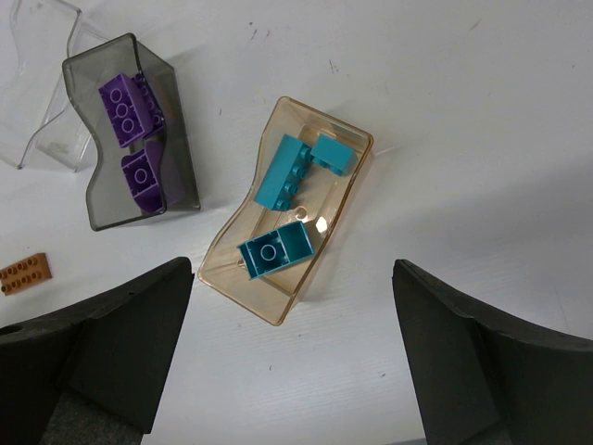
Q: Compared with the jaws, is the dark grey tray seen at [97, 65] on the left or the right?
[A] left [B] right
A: [A]
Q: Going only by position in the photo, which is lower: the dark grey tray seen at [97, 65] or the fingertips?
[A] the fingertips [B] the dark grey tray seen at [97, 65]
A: [A]
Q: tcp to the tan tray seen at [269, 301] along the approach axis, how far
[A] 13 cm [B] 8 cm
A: [B]
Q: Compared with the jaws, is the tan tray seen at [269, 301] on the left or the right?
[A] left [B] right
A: [A]
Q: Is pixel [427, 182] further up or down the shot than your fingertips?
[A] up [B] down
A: [A]
